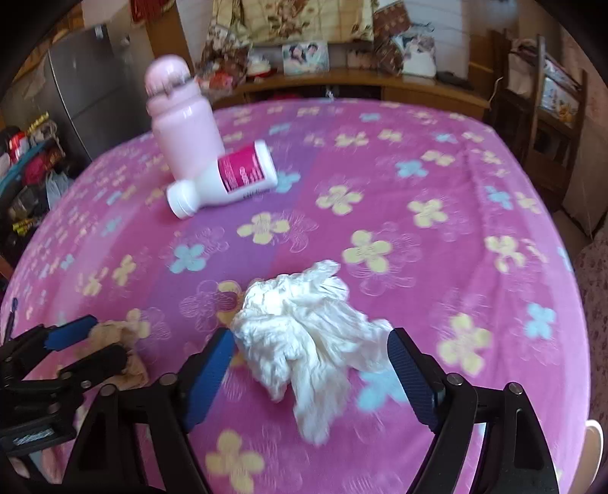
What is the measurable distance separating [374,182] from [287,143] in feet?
0.491

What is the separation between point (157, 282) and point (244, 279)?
89mm

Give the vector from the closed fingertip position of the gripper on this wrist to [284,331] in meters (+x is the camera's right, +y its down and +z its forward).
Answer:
(-0.011, -0.006, -0.019)

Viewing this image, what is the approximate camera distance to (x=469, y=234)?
16.8cm

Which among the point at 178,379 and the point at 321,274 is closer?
the point at 178,379

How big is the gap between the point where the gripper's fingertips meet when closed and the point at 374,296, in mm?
52

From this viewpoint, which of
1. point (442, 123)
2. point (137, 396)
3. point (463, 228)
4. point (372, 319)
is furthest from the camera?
point (442, 123)

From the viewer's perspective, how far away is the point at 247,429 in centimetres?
11.0

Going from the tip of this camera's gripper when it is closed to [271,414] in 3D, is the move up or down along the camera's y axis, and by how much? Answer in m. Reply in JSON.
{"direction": "down", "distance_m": 0.047}

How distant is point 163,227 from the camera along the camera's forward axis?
0.226 metres

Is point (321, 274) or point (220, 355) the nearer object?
point (220, 355)

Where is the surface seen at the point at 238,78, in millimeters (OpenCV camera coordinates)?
(-366, -1041, 923)

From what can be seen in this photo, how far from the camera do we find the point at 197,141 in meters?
0.193

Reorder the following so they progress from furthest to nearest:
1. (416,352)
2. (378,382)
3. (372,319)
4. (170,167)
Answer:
1. (170,167)
2. (372,319)
3. (378,382)
4. (416,352)

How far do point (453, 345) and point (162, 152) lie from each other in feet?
1.035

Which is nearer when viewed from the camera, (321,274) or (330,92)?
(321,274)

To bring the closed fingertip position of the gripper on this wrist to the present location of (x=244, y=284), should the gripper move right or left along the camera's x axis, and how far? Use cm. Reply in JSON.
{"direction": "left", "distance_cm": 4.6}

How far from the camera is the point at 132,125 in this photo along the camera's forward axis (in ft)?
3.865

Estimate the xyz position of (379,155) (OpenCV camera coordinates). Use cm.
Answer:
(9.0, -14.0, 25.2)

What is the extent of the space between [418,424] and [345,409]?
4.5 cm

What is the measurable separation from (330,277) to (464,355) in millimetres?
103

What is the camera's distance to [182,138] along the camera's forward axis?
182mm

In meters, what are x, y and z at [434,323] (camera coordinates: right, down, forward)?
(0.083, 0.035, 0.133)

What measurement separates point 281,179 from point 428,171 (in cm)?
16.9

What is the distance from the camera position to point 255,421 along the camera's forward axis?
0.113 metres

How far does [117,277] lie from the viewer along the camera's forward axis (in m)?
0.195

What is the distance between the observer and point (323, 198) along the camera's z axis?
0.699 feet
